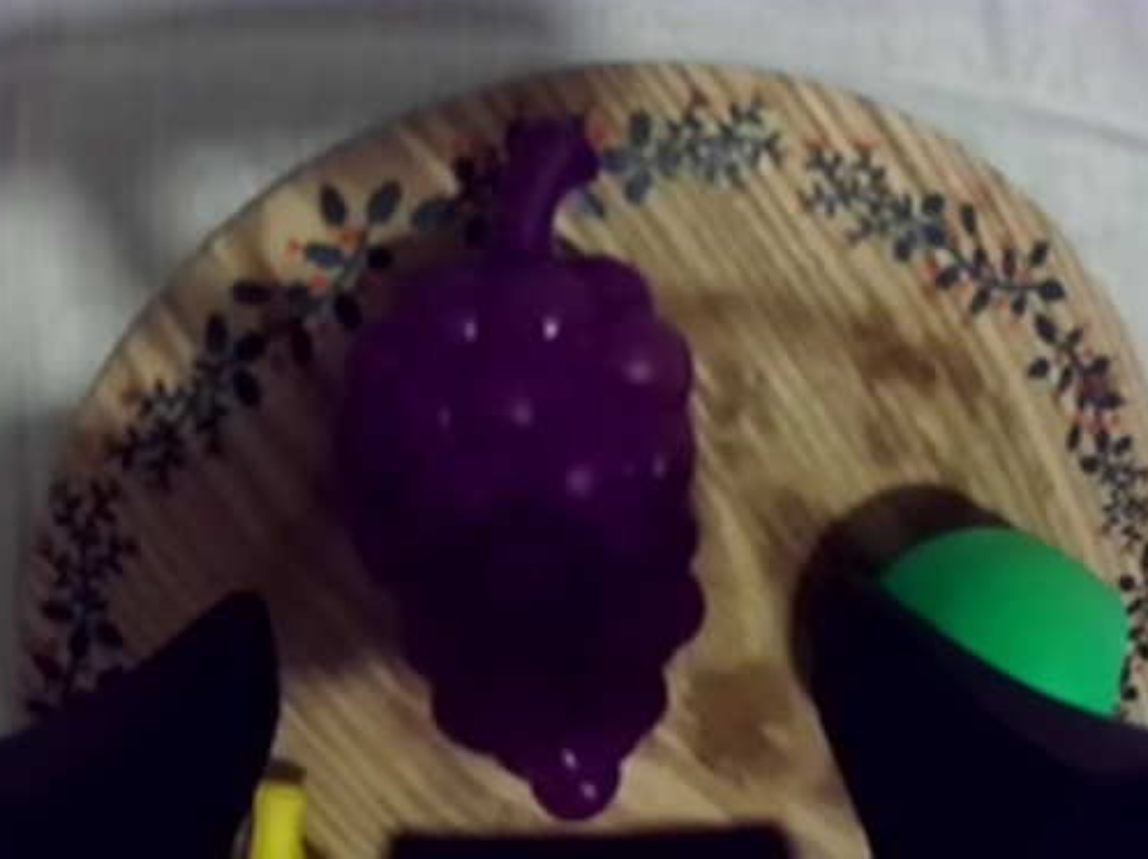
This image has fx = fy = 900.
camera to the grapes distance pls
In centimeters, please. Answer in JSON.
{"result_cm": 14.5}
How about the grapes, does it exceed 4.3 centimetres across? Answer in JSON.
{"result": true}
